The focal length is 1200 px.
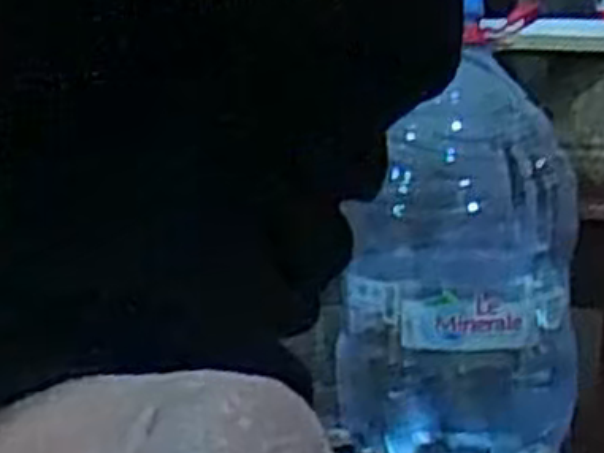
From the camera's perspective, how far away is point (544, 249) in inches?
45.28

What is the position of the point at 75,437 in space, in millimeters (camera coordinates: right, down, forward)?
(-34, 32, 184)

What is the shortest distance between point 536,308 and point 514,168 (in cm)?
14.1

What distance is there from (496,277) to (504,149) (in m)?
0.13

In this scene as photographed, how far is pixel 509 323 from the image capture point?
114.2cm

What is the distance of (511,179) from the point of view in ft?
3.85

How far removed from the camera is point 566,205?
118.2 centimetres

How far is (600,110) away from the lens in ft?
5.18

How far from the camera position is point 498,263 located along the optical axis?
1.16 metres

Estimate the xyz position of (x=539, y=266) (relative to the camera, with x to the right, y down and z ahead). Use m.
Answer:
(0.232, 0.039, 1.158)

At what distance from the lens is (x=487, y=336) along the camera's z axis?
1.15 m

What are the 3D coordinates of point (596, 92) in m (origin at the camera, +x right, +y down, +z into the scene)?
(0.394, -0.179, 1.591)

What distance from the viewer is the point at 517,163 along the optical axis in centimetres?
117.6

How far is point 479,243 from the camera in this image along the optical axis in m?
1.19
